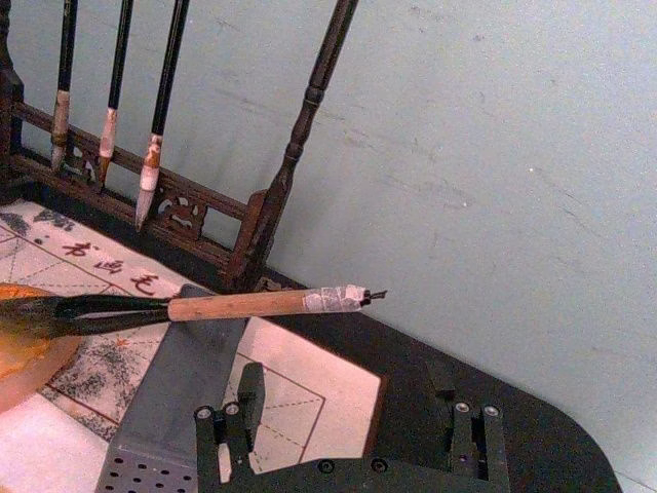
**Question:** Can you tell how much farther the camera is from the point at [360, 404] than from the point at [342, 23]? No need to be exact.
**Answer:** Estimated 7 centimeters.

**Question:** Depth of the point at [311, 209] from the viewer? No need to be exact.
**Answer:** 43 centimeters from the camera.

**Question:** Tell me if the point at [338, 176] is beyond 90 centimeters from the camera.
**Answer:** No

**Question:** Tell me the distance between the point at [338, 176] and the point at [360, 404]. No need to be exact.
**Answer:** My estimate is 22 centimeters.

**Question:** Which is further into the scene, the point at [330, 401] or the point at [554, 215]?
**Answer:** The point at [554, 215] is farther.

